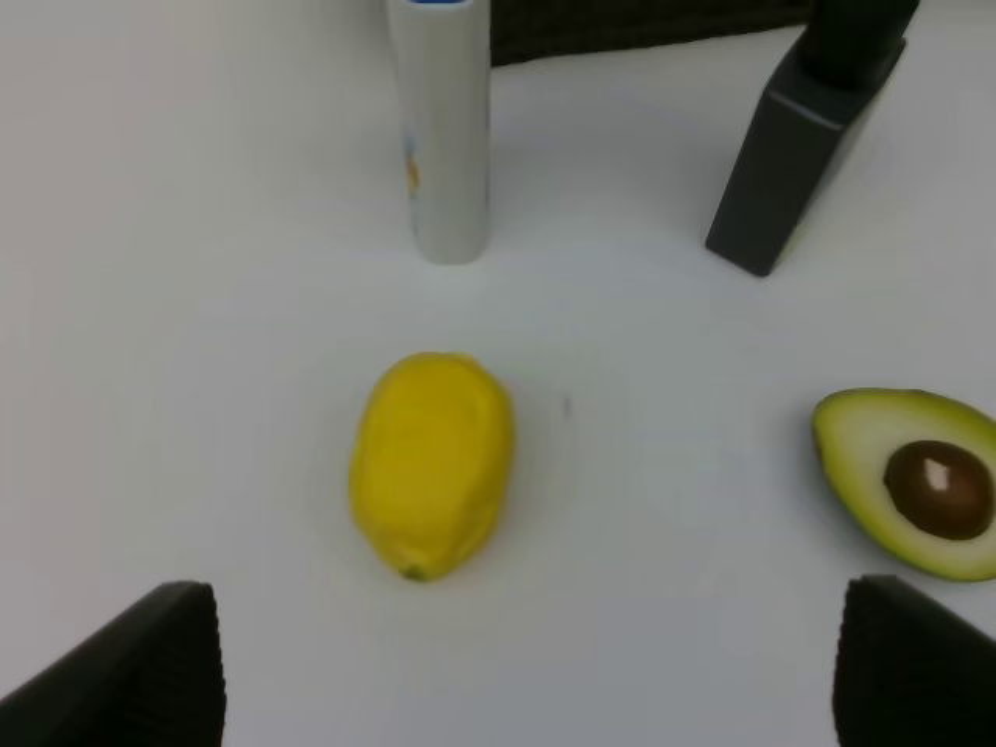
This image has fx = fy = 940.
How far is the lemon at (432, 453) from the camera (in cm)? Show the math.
True size ≈ 8.1 cm
Edge pixels: (410, 577), (451, 354)
Apparent size = √((451 − 410)² + (577 − 354)²) = 227 px
Depth = focal length × true size ÷ apparent size = 940 × 8.1 ÷ 227 = 33.5 cm
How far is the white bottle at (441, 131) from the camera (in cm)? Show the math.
True size ≈ 3.2 cm
Edge pixels: (404, 132), (489, 130)
Apparent size = √((489 − 404)² + (132 − 130)²) = 85 px
Depth = focal length × true size ÷ apparent size = 940 × 3.2 ÷ 85 = 35.4 cm
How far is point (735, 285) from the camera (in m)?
0.433
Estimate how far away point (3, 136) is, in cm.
46.4
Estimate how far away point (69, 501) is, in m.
0.374
